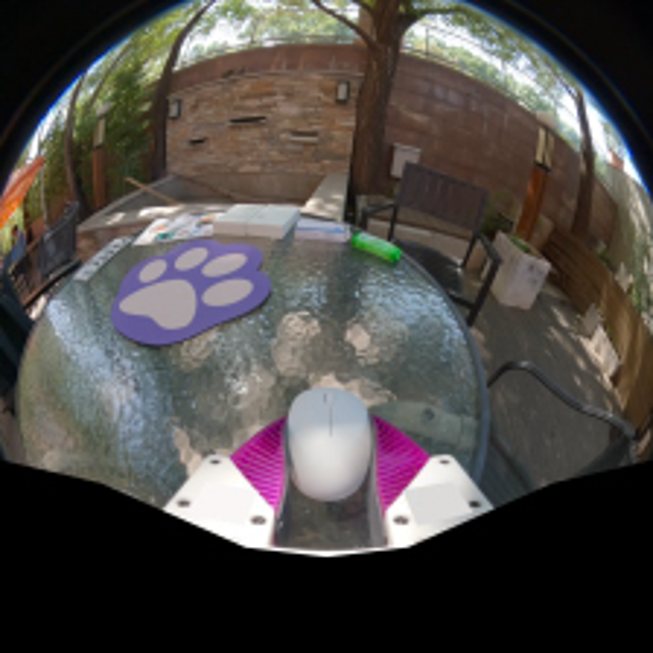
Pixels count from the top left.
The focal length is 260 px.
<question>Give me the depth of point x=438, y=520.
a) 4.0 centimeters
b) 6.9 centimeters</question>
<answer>b) 6.9 centimeters</answer>
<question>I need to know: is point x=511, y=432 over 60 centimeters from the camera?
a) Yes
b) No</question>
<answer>a) Yes</answer>
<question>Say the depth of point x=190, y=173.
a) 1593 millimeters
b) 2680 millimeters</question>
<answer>b) 2680 millimeters</answer>
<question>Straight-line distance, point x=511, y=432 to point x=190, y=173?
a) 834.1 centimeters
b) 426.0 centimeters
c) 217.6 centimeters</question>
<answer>b) 426.0 centimeters</answer>
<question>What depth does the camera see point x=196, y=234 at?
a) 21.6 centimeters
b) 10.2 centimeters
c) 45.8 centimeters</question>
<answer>c) 45.8 centimeters</answer>
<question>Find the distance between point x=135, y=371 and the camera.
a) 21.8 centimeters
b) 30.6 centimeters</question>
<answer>a) 21.8 centimeters</answer>
